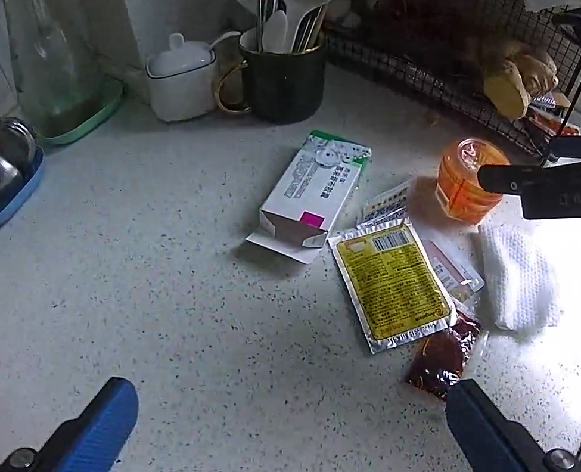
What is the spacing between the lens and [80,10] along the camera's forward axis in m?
0.333

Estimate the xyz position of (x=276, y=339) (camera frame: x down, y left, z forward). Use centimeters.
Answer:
(7.1, 0.9, 24.5)

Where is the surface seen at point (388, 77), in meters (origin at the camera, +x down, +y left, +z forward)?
(-0.192, -0.116, 0.402)

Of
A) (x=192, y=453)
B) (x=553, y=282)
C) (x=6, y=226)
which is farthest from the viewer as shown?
(x=6, y=226)

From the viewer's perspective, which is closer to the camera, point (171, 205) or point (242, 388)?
point (242, 388)

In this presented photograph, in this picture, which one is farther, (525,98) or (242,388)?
(525,98)

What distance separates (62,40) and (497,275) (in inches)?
18.44

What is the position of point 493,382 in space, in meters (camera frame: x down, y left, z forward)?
(0.102, -0.148, 0.220)

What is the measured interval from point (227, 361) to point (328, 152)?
0.624ft

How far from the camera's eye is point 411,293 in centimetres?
25.5

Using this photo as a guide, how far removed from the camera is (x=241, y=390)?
0.224m

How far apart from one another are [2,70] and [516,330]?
2.043 feet

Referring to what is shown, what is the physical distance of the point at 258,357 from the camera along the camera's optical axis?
0.237 metres

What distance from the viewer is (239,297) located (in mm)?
263

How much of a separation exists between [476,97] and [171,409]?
0.412 metres

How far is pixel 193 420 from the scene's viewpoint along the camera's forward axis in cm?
21.1

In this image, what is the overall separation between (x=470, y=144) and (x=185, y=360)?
0.284 metres

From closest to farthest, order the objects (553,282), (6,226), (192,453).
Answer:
(192,453) < (553,282) < (6,226)

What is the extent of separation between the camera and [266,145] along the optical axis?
35.8 centimetres

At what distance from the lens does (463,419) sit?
0.287 feet

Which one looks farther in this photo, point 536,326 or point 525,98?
point 525,98

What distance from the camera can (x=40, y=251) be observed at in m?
0.291

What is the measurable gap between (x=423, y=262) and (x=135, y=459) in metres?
0.252
